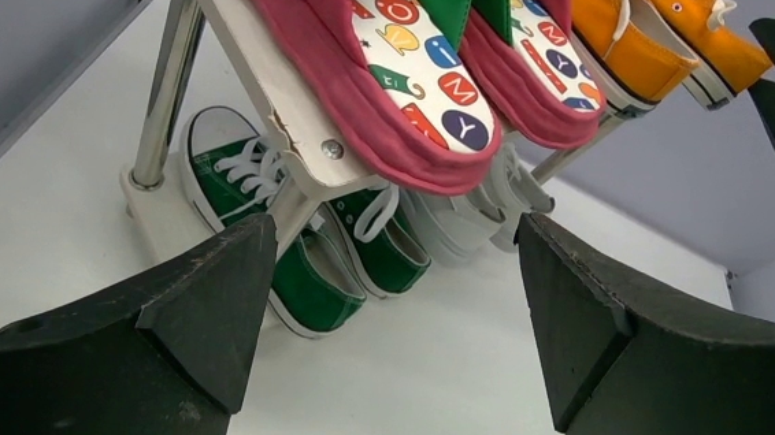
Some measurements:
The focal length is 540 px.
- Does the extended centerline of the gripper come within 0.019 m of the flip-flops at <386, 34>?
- Nope.
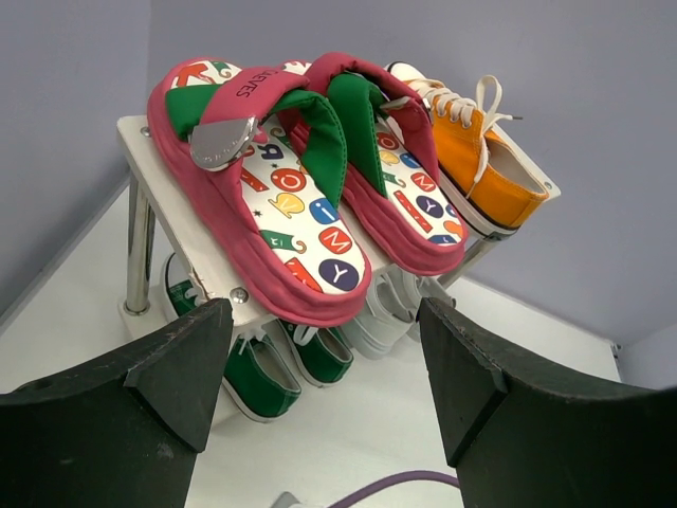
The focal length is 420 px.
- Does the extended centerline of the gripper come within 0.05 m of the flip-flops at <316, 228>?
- Nope.
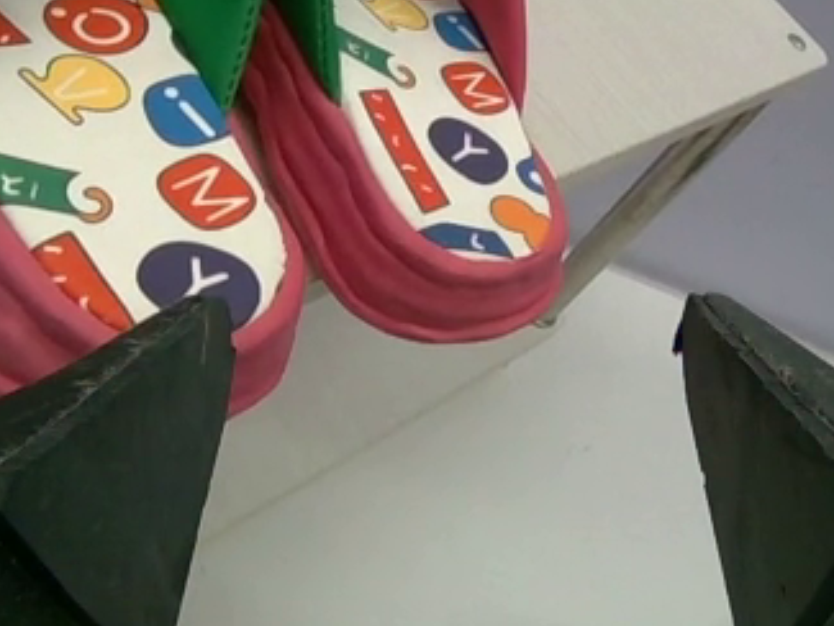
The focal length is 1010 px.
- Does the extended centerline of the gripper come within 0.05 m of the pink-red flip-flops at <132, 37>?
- Nope.
